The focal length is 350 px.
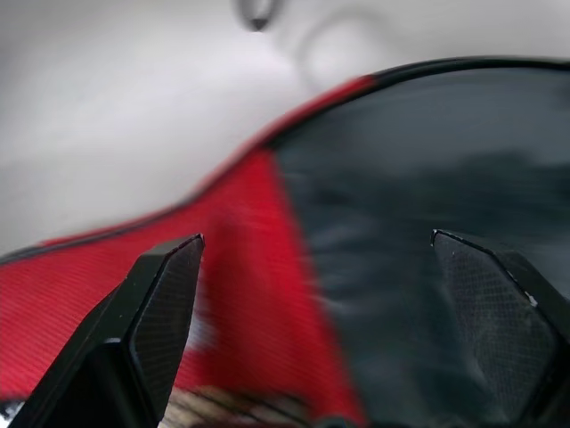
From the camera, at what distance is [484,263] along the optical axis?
0.08m

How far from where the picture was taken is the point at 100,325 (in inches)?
2.43

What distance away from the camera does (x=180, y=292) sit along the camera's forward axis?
0.08 m

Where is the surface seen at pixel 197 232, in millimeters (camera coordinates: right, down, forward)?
(-29, 6, 121)

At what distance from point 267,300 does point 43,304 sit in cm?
6.9

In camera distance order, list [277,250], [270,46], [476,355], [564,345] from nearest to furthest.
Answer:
[564,345], [476,355], [277,250], [270,46]

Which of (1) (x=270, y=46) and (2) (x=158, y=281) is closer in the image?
(2) (x=158, y=281)

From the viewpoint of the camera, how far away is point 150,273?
7.4 cm

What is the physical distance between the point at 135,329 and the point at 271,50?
16.7cm

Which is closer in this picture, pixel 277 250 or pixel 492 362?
pixel 492 362

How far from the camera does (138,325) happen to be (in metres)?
0.06

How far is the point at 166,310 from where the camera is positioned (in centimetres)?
7.5

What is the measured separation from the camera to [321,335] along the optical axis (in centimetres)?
10.3

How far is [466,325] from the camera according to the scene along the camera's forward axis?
87 mm

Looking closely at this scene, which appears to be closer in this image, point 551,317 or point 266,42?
point 551,317

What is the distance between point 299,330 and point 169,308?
0.04m

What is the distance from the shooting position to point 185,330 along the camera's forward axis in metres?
0.09

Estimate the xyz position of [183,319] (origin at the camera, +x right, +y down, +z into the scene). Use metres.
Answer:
(-0.024, 0.026, 0.087)

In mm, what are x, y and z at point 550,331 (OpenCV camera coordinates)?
(48, 21, 61)

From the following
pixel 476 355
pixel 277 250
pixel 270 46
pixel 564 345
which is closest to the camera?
pixel 564 345

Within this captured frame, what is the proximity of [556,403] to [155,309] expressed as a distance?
76 millimetres

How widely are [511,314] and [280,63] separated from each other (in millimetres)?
156

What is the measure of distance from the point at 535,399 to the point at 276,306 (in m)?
0.06
